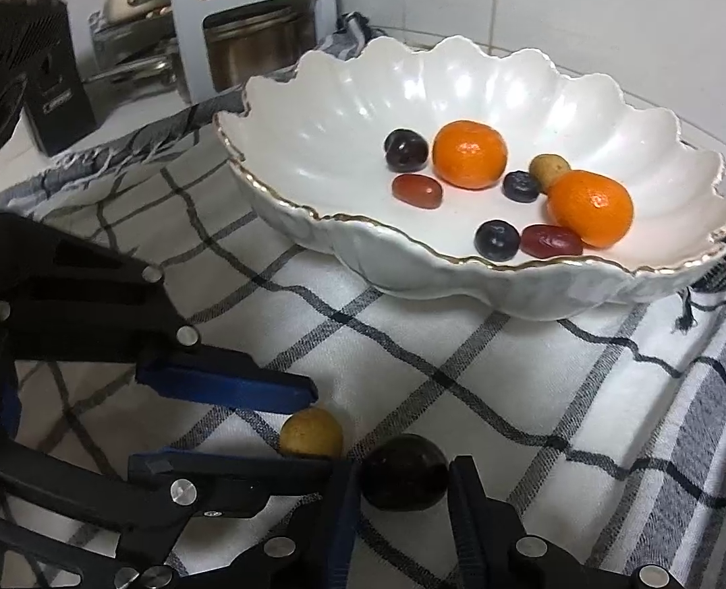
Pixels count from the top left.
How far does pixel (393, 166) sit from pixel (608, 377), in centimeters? roughly 17.3 cm
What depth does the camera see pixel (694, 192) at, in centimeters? roughly 17.7 cm
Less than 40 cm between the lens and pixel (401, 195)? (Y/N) Y
